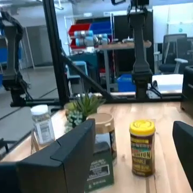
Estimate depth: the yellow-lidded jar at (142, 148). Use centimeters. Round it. It's 33 centimeters away.
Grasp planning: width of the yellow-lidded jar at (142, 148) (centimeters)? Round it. Probably around 4 centimeters.
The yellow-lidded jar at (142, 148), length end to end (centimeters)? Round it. Best guess, 11 centimeters.
